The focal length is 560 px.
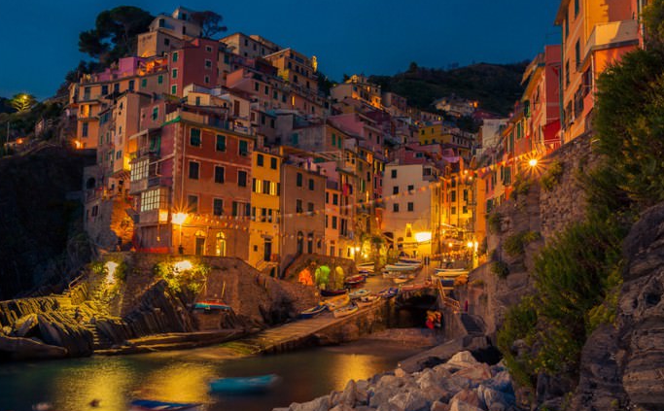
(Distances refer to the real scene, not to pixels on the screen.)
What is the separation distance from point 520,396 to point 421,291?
127ft

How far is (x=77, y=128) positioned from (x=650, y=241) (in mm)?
78630

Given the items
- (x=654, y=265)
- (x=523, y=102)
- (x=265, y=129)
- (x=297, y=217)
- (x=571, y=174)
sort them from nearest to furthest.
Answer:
(x=654, y=265)
(x=571, y=174)
(x=523, y=102)
(x=297, y=217)
(x=265, y=129)

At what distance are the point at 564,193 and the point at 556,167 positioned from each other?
961 mm

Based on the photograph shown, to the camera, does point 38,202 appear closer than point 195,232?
No

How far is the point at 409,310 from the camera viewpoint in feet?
177

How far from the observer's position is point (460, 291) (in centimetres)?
4395

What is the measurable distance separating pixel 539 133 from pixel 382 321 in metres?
21.2

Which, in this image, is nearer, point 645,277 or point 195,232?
point 645,277

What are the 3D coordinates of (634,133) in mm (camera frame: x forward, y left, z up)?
(11825, -6347, 1510)

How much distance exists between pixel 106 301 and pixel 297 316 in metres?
15.7

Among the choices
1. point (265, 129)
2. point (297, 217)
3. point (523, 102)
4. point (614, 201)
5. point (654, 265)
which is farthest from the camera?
point (265, 129)

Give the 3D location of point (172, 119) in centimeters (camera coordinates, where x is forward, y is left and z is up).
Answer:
(4811, 1367, 733)

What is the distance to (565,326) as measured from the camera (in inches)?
465

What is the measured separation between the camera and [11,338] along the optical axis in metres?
34.9

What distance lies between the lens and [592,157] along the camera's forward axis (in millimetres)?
16501

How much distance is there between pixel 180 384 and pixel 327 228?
3381 cm

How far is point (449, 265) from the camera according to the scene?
60.3 m

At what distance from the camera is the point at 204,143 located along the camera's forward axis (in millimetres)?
48630

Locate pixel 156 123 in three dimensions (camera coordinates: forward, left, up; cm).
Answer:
(5200, 1631, 757)

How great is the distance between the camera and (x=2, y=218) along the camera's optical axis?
6307cm

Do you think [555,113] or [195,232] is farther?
[195,232]

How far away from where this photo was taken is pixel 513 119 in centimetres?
4824
